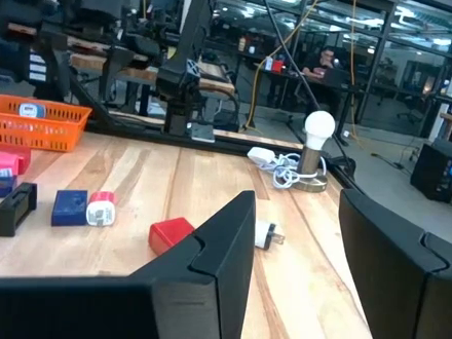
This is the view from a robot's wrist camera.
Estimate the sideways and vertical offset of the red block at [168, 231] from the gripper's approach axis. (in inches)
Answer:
Left 5.2 inches / down 6.4 inches.
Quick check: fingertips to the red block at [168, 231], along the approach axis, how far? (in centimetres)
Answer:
23.3 centimetres.
